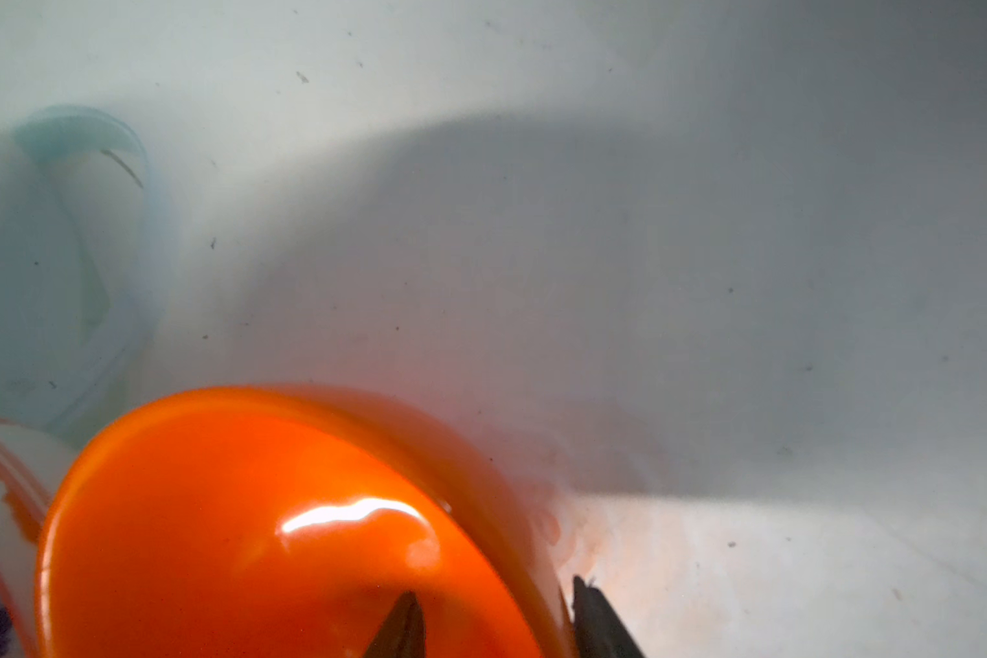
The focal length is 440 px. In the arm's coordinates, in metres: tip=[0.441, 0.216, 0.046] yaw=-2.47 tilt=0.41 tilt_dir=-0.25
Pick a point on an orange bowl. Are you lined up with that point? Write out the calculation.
Orange bowl: at (350, 524)
Going straight down, the gripper lands at: (516, 533)
Error right in the image ≈ -0.041 m
Error up in the image ≈ 0.007 m
Image right, in the arm's axes = (cos(yaw), sin(yaw)) = (cos(-2.47), sin(-2.47)) = (-0.783, -0.622)
Image up, in the arm's axes = (-sin(yaw), cos(yaw)) = (0.622, -0.783)
Move = error right * image right + error up * image up = -0.041 * (-0.783, -0.622) + 0.007 * (0.622, -0.783) = (0.036, 0.020) m
New position = tip + move = (0.441, 0.216) + (0.036, 0.020) = (0.477, 0.236) m
Length of the move = sqrt(0.036^2 + 0.020^2) = 0.041 m
Lined up (within 0.02 m)? 0.041 >= 0.02, so no
